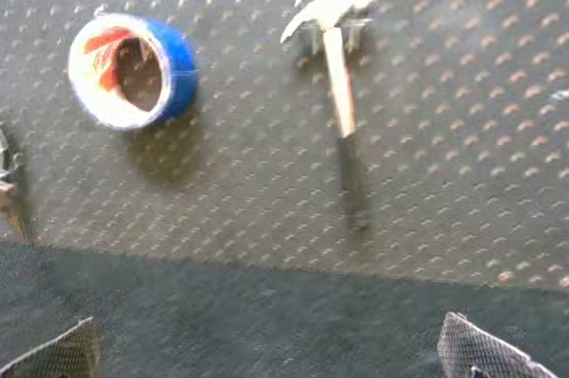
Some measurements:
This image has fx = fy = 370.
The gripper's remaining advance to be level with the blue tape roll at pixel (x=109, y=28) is 25.9 cm.
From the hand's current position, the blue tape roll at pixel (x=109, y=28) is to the left.
